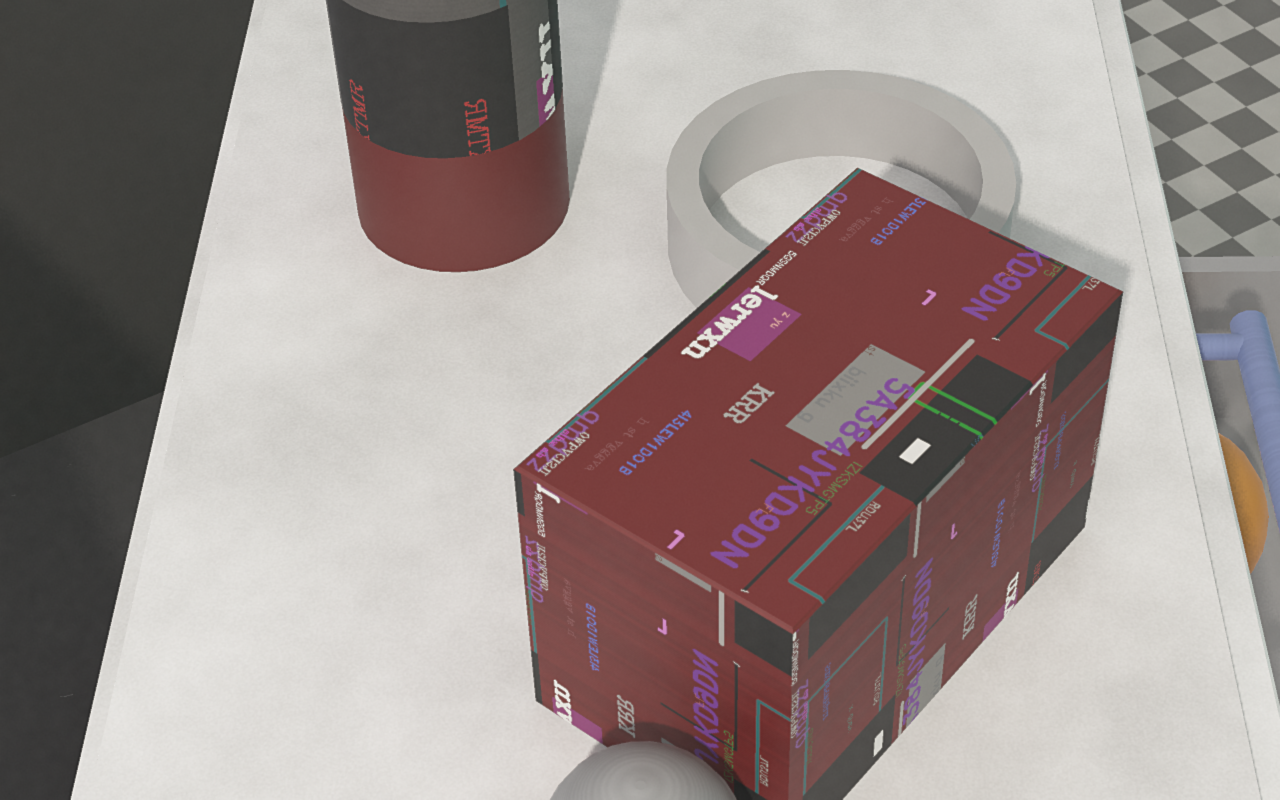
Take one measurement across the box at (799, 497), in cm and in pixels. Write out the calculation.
True span ≈ 14.6 cm
Opposite edges: (589, 734), (1024, 245)
Span in pixels = √((1024 − 589)² + (734 − 245)²) = 654 px
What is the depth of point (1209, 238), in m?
2.474
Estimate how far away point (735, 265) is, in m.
0.593
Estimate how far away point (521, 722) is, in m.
0.521
